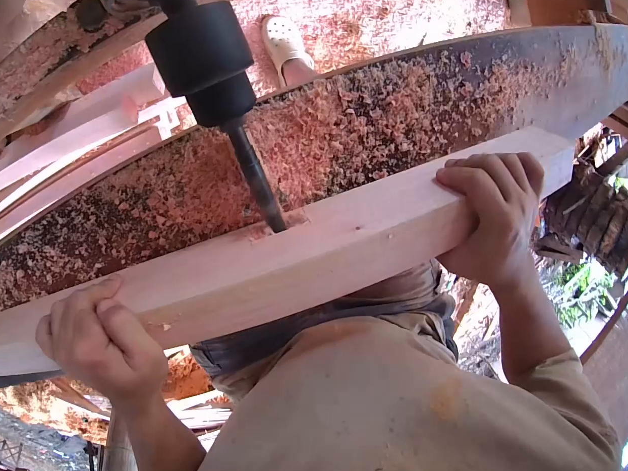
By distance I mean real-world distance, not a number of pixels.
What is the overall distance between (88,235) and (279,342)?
10.97 inches

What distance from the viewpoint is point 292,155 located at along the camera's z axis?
0.884ft

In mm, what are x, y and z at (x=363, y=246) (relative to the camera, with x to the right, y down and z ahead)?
(37, 8, 233)

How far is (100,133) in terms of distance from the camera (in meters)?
0.522

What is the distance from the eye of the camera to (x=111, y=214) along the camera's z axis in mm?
243

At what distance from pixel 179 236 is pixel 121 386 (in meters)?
0.153

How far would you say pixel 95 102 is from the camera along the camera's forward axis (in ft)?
1.646

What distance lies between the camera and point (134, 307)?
0.691 ft

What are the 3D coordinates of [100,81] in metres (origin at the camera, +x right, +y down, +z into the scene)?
(-0.556, -0.414, 0.604)

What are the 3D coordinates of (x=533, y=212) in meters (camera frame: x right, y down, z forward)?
(0.210, -0.017, 0.238)

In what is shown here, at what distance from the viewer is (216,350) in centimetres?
41.5

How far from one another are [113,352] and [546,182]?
0.429 meters

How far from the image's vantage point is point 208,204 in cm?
26.9

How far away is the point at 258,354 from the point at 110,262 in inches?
9.53

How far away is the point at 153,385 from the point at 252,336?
0.195 m

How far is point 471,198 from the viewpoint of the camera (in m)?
0.236

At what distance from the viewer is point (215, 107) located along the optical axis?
7.45 inches

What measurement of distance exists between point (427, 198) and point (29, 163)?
0.881 meters
